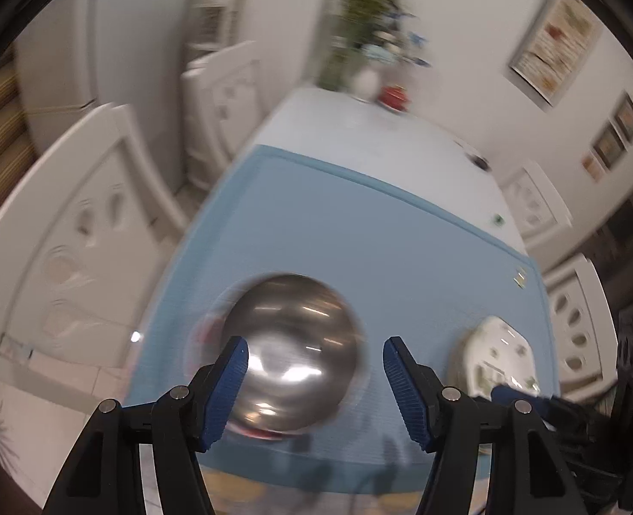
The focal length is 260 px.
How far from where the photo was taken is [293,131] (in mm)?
547

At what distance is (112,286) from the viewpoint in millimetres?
285

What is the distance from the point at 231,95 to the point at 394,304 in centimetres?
55.9

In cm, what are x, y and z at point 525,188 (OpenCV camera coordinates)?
(78.7, -27.2, 74.1)

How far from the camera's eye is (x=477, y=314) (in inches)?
14.89

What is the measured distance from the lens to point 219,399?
0.08 metres

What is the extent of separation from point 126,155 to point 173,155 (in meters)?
0.99

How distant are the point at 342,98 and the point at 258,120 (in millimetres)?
304

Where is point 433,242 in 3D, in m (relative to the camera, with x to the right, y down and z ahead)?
(0.209, -0.029, 0.440)

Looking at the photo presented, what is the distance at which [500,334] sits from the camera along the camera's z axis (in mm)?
321

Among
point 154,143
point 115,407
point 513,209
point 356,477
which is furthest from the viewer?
point 154,143

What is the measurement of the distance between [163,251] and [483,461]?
613 millimetres

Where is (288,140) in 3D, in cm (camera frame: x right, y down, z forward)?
(-5.9, -24.8, 51.7)

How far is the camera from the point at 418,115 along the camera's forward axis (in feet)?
2.93

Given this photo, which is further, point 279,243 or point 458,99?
point 458,99

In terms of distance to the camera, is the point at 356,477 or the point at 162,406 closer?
the point at 162,406

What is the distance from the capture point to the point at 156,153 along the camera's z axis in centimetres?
94.5

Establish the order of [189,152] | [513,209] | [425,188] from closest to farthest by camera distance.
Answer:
[425,188] < [513,209] < [189,152]

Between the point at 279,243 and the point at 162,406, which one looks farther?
the point at 279,243

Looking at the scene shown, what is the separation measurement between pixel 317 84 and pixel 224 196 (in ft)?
2.26

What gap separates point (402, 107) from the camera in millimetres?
810

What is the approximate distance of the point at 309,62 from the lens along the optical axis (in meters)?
0.74

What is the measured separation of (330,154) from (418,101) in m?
0.63
